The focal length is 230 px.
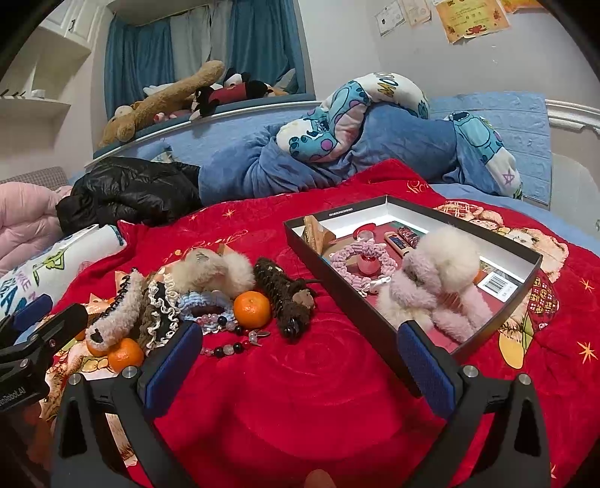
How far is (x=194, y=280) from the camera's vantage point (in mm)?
208

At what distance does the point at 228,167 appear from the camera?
0.71m

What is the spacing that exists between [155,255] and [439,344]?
0.52m

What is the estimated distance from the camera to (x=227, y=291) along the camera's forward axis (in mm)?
229

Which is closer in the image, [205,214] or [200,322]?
[200,322]

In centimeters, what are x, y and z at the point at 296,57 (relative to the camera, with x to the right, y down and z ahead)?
(-1.6, -129.1, 110.4)

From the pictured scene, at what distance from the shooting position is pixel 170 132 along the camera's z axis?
3.382 ft

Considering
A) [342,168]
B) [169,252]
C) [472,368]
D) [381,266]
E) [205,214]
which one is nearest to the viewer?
[472,368]

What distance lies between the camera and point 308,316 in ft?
0.65

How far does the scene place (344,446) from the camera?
3.85 inches

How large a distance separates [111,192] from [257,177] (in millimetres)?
528

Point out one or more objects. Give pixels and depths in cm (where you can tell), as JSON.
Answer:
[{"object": "box", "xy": [333, 276], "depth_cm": 21.2}, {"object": "pink fluffy clip", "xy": [442, 285], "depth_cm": 14.9}, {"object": "bead string", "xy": [229, 345]}, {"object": "crocheted ring", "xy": [359, 259]}]

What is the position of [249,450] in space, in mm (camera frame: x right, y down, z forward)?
(-30, 120, 101)

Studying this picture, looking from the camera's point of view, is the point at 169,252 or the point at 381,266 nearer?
the point at 381,266

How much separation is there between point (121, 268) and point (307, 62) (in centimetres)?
142.4

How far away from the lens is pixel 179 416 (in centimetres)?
12.5

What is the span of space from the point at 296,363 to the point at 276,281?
3.95 inches

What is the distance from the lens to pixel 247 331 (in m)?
0.21
